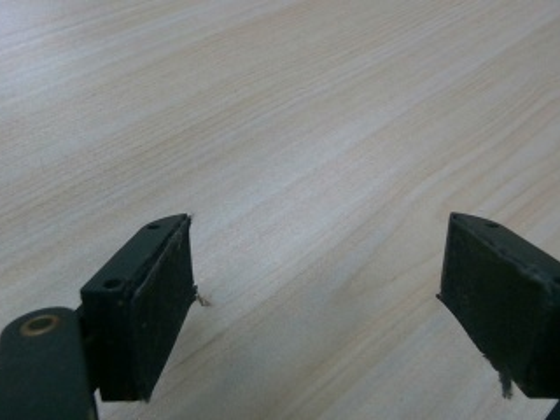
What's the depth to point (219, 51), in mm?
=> 170 millimeters
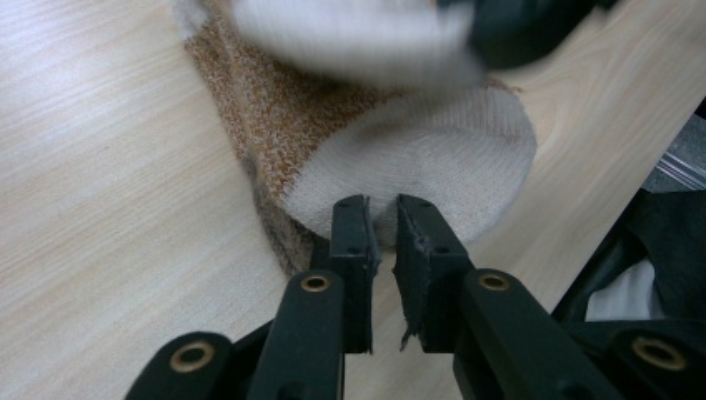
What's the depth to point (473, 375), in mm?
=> 65 millimeters
